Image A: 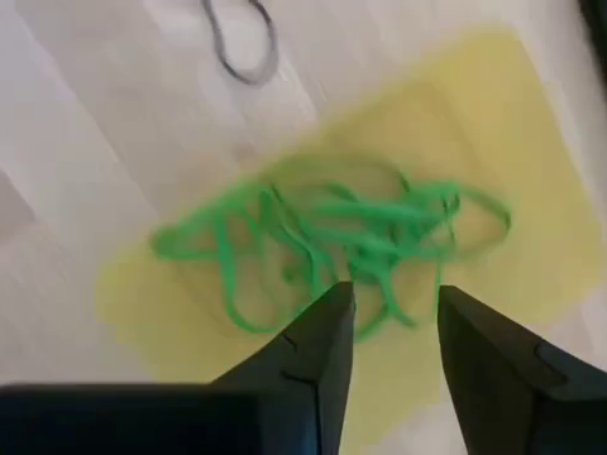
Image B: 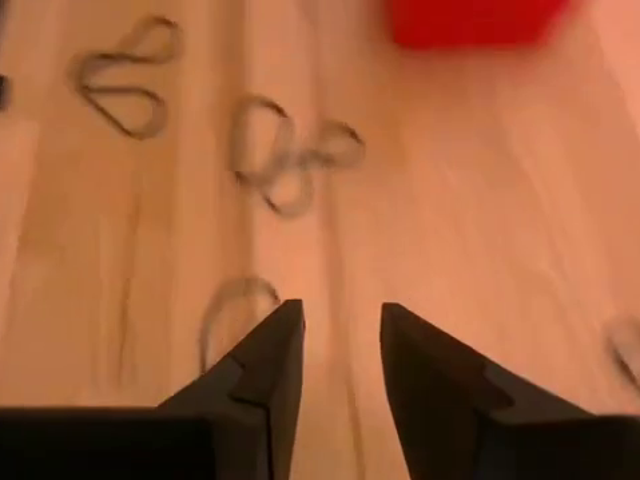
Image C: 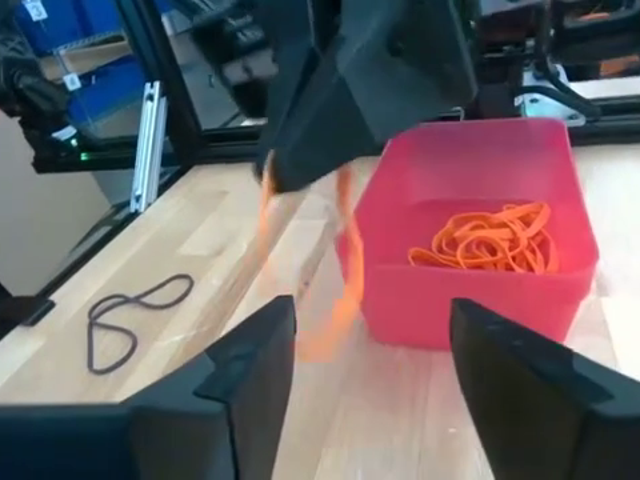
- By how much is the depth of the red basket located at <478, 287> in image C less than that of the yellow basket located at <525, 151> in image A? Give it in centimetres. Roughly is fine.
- 3cm.
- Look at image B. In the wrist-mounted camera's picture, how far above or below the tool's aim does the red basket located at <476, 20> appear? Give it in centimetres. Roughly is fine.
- Up: 9cm.
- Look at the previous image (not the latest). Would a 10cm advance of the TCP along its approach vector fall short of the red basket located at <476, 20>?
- Yes.
